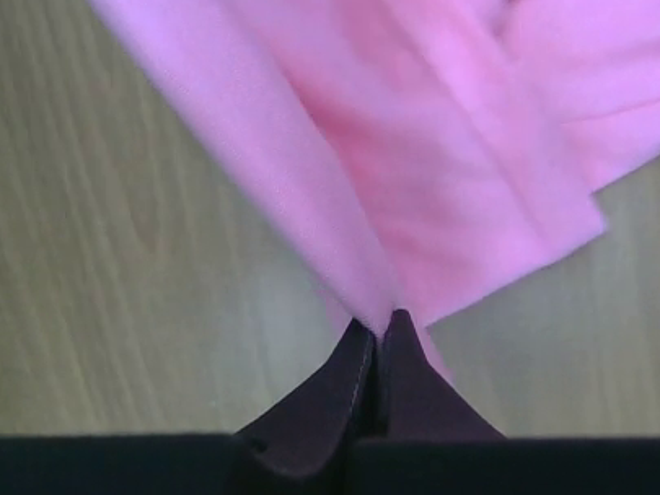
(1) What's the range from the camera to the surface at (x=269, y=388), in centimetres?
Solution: ~27.5cm
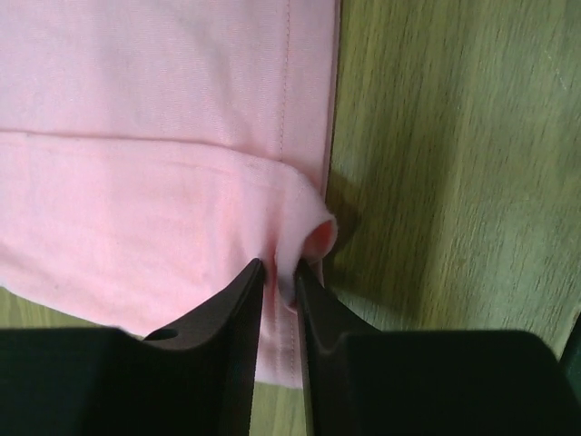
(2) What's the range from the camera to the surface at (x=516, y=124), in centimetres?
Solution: ~11.3cm
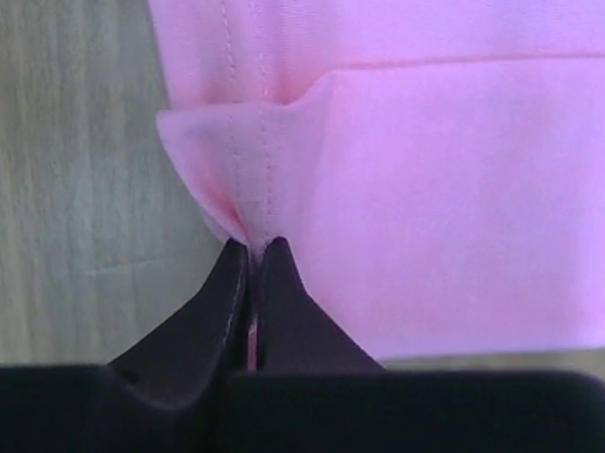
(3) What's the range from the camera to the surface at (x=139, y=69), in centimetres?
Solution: ~14.5cm
